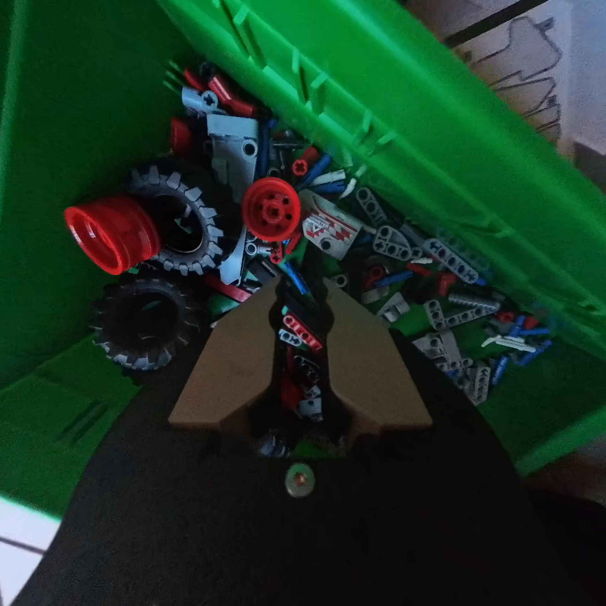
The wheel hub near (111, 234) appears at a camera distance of 98 millimetres.
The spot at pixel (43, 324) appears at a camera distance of 132 millimetres.
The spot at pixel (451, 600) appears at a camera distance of 37 millimetres.
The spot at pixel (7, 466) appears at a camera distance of 118 millimetres.
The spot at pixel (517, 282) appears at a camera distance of 118 millimetres.
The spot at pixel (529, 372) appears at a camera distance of 172 millimetres.
